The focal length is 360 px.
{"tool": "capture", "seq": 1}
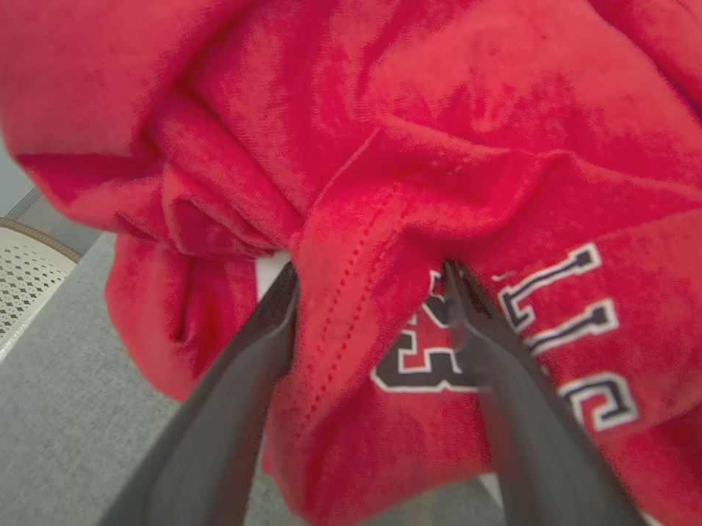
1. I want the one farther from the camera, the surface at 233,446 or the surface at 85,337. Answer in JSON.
{"answer": "surface at 85,337"}
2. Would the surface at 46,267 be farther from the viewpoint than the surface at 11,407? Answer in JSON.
{"answer": true}
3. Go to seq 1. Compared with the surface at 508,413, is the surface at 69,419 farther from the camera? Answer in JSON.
{"answer": true}
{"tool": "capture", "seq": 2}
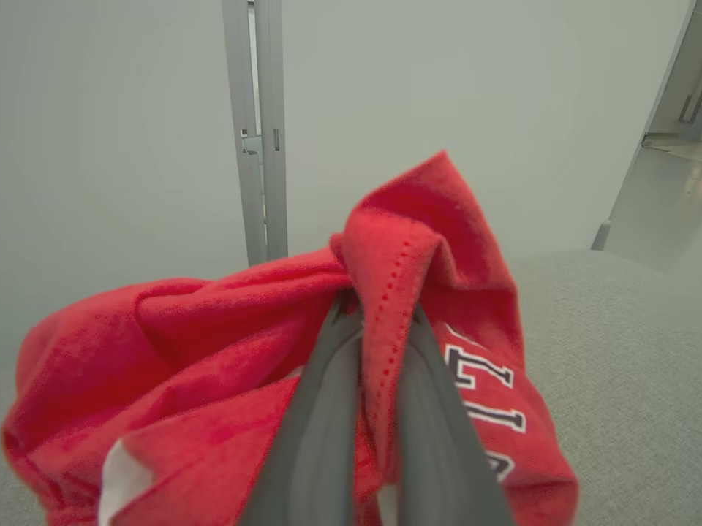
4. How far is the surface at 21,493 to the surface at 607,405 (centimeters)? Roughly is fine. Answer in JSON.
{"answer_cm": 41}
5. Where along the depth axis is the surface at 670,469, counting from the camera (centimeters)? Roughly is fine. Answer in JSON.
{"answer_cm": 24}
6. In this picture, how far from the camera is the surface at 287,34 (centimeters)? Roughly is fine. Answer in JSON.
{"answer_cm": 50}
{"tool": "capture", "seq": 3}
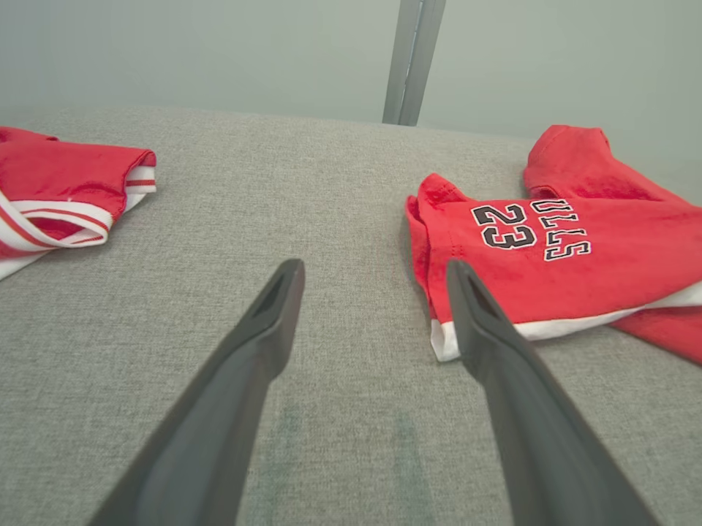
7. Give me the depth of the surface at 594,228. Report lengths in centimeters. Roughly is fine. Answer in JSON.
{"answer_cm": 21}
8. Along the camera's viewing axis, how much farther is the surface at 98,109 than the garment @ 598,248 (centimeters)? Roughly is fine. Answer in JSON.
{"answer_cm": 15}
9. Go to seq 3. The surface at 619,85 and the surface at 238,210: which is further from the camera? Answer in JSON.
{"answer": "surface at 619,85"}
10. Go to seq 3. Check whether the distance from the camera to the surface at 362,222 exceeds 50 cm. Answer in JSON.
{"answer": false}
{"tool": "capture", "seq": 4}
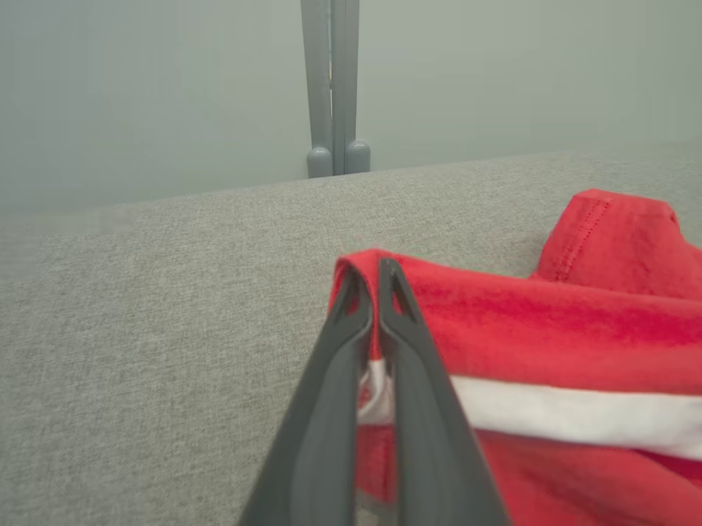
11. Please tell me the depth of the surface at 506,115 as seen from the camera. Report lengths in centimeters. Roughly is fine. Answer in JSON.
{"answer_cm": 60}
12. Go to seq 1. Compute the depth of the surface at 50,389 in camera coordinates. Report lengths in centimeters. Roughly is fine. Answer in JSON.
{"answer_cm": 14}
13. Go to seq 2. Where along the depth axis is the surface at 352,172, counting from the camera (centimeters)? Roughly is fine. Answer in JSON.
{"answer_cm": 64}
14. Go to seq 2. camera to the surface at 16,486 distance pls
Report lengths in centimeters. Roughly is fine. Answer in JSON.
{"answer_cm": 21}
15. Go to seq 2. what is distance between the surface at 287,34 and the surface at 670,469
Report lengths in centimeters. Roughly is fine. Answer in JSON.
{"answer_cm": 62}
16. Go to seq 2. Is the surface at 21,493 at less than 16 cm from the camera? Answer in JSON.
{"answer": false}
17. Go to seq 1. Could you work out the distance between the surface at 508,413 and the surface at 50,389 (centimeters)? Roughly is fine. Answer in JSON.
{"answer_cm": 16}
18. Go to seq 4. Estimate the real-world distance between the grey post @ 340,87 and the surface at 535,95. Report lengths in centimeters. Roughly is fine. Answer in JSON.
{"answer_cm": 34}
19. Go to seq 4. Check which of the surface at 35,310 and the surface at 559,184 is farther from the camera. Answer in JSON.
{"answer": "surface at 559,184"}
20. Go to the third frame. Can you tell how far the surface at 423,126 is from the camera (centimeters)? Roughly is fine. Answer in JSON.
{"answer_cm": 70}
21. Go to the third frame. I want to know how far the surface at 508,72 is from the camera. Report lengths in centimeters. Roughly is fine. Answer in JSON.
{"answer_cm": 63}
